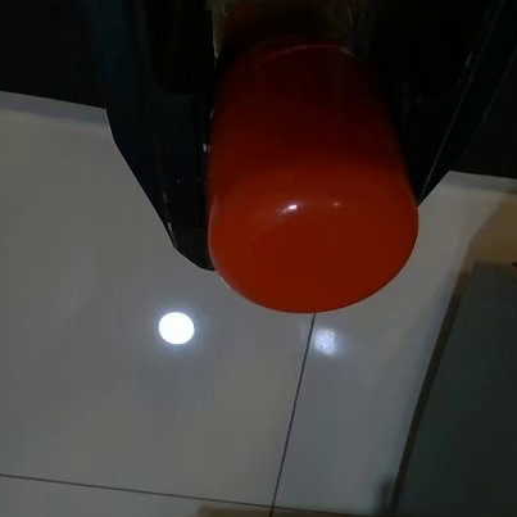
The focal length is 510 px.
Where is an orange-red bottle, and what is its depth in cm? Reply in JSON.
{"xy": [313, 180], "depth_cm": 6.1}
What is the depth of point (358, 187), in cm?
6.1
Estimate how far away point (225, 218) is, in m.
0.065
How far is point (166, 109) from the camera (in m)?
0.064
